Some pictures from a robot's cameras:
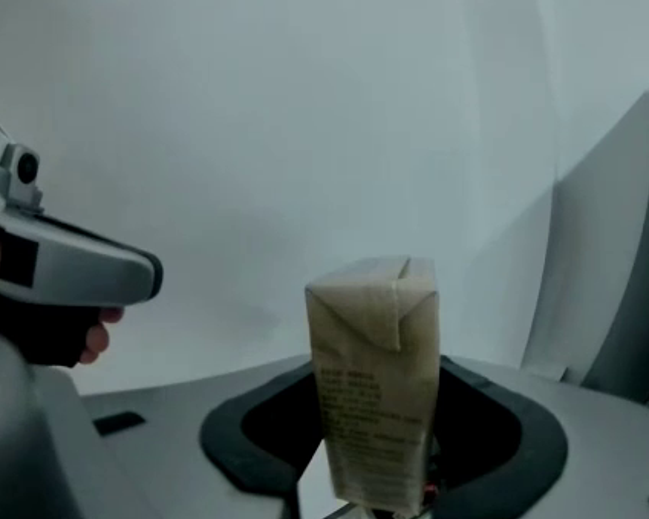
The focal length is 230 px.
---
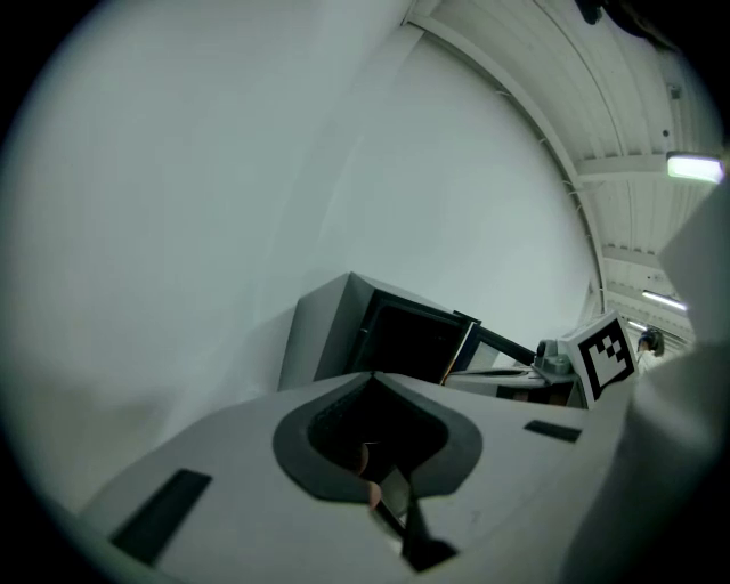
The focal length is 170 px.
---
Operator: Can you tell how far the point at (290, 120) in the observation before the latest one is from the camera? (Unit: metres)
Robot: 0.239
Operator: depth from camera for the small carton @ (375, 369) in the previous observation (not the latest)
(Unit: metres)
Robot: 0.068
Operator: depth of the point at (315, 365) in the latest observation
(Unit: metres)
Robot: 0.792
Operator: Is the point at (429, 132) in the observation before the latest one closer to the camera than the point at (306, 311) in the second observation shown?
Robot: Yes.
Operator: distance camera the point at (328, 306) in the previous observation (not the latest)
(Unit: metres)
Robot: 0.072
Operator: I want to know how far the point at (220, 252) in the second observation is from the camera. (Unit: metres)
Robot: 0.278
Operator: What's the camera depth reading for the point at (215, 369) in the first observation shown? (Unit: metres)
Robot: 0.276
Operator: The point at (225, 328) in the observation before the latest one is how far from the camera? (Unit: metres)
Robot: 0.273
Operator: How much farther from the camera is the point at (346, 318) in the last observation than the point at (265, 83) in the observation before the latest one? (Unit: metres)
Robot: 0.356
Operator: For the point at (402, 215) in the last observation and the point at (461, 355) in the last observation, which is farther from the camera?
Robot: point at (402, 215) in the last observation
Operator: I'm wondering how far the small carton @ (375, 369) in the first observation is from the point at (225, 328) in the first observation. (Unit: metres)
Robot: 0.249
